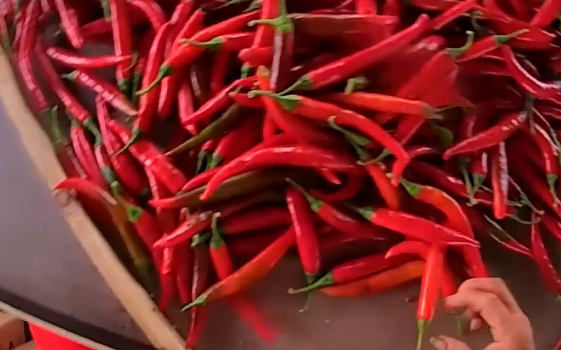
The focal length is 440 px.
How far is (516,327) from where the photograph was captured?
308mm

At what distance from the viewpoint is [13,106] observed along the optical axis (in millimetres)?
459

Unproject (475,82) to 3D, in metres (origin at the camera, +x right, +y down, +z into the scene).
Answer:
(0.231, -0.120, 0.484)

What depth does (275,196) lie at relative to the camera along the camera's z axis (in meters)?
0.45

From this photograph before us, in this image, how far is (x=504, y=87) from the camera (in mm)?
485

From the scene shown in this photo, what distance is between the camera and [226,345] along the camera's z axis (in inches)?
18.00

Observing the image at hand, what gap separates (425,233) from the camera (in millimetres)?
434

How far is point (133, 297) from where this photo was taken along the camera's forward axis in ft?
1.42

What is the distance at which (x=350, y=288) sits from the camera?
44.7cm

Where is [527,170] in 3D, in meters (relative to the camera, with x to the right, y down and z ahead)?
(0.303, -0.014, 0.477)

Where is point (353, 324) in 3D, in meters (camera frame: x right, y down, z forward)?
(0.080, 0.166, 0.458)

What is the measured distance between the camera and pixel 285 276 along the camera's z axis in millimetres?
448
